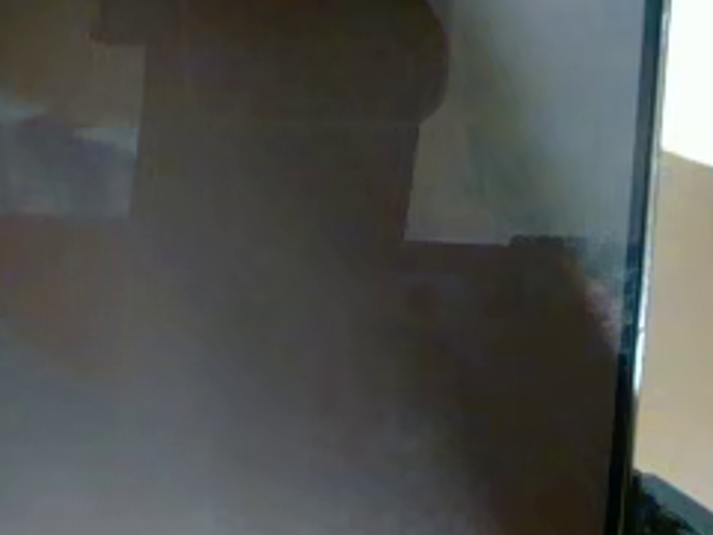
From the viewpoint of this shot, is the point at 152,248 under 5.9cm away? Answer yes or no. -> No
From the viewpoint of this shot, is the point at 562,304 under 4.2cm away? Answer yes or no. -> No
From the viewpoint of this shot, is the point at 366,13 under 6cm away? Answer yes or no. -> No
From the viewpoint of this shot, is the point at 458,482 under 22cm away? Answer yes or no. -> Yes
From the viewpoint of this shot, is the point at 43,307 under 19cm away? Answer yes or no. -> Yes
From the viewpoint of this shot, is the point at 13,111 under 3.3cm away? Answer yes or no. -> No
